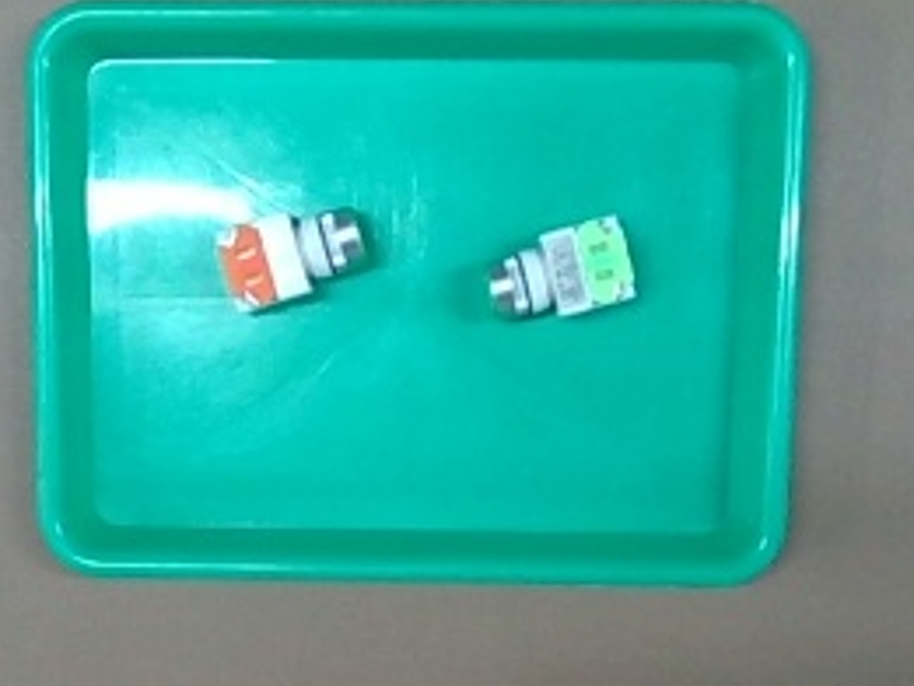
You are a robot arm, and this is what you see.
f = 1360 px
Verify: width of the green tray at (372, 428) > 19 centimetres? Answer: yep
